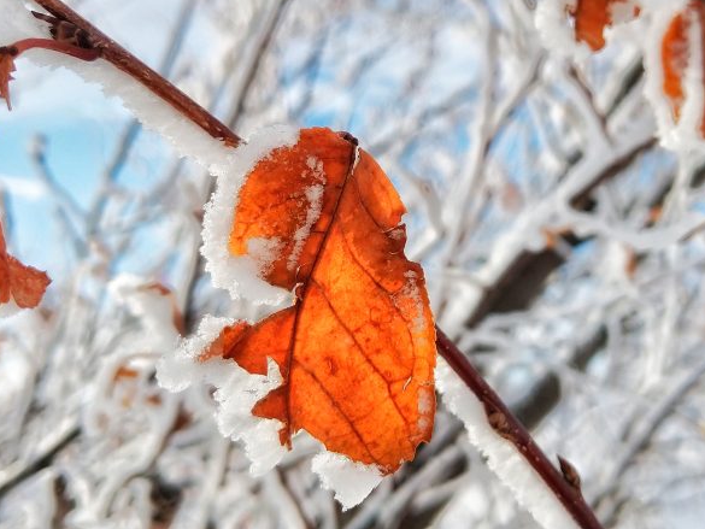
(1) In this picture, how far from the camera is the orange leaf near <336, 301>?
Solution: 5.3 in
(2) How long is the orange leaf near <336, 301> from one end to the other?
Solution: 1.9 in
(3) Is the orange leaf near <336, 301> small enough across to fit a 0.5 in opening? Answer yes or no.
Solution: no
